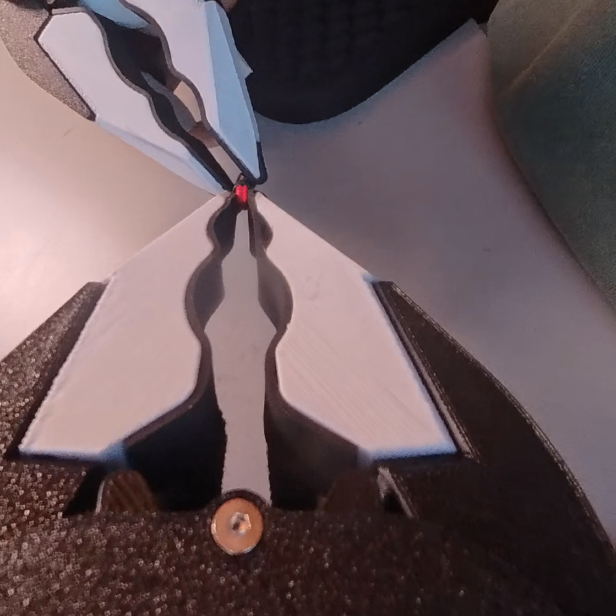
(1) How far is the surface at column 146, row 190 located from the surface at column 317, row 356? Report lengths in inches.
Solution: Close to 8.1 in.
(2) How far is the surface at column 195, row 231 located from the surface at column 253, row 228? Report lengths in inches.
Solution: Close to 0.8 in.
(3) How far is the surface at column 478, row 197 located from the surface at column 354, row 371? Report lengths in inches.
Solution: Close to 6.5 in.
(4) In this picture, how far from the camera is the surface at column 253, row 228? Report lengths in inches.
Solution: About 4.9 in from the camera.
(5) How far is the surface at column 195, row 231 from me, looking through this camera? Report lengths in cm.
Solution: The surface at column 195, row 231 sits about 10.9 cm away.
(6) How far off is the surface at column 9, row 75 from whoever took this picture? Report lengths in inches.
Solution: Estimated at 12.1 in.
